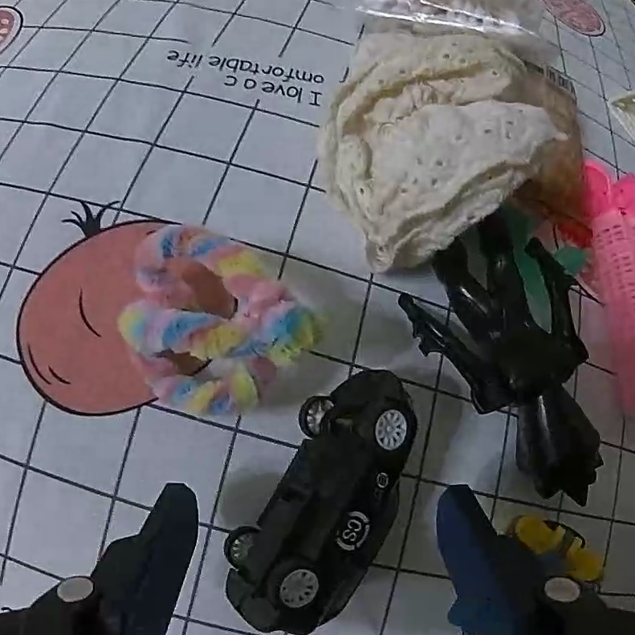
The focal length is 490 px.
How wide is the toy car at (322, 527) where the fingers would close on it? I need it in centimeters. 3.1 cm
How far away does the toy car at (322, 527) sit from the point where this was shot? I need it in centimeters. 11.0 cm
